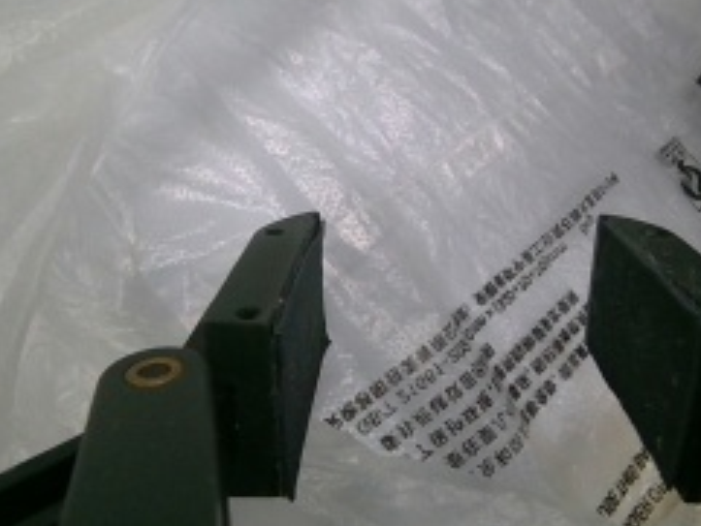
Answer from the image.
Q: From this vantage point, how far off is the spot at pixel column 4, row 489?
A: Relative to the camera, the spot at pixel column 4, row 489 sits at a depth of 0.066 m.
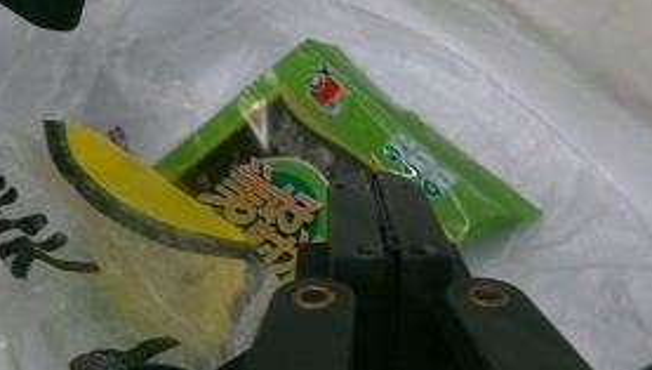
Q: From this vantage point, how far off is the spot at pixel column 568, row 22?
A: Relative to the camera, the spot at pixel column 568, row 22 sits at a depth of 0.222 m.
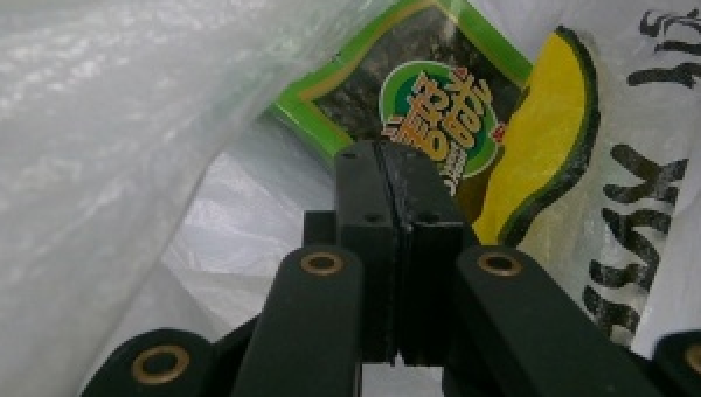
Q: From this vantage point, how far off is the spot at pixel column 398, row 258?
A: Relative to the camera, the spot at pixel column 398, row 258 sits at a depth of 0.087 m.
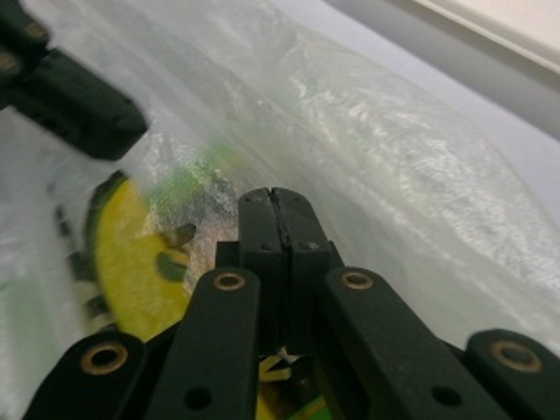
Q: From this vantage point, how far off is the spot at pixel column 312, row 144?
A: Relative to the camera, the spot at pixel column 312, row 144 sits at a depth of 0.162 m.
